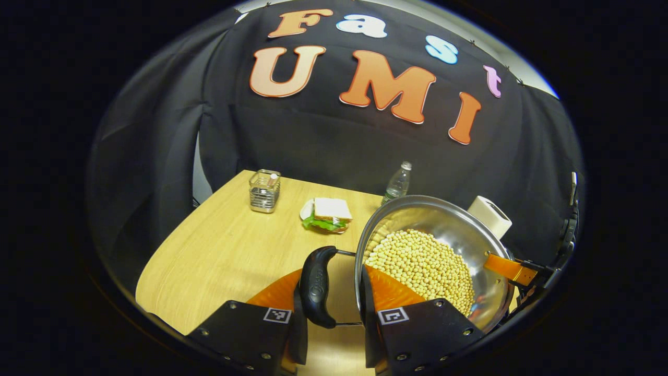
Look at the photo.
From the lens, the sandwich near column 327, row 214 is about 44 cm away.
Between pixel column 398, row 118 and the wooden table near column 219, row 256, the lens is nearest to the wooden table near column 219, row 256.
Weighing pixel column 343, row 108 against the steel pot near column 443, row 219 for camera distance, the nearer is the steel pot near column 443, row 219.
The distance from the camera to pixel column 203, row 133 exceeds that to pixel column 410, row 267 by 38 cm.
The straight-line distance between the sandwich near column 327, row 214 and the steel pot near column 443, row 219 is 29 cm.
